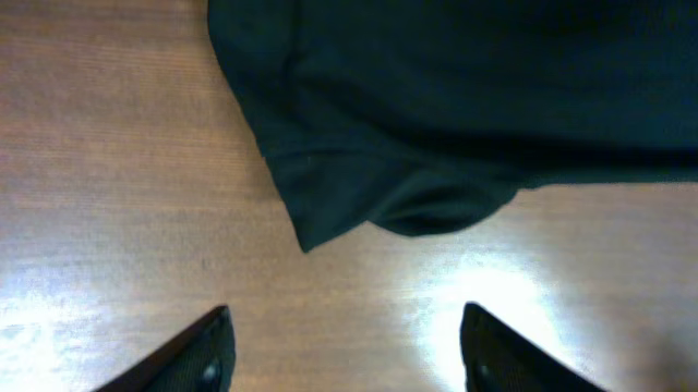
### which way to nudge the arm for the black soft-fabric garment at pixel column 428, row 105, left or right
Measured against the claw, the black soft-fabric garment at pixel column 428, row 105 lies right.

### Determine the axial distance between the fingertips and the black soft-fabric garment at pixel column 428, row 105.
Along where the gripper points, the separation between its tips and the black soft-fabric garment at pixel column 428, row 105 is 16.8 cm.

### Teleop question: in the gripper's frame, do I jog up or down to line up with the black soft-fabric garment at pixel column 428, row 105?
In the gripper frame, the vertical direction toward the black soft-fabric garment at pixel column 428, row 105 is up.

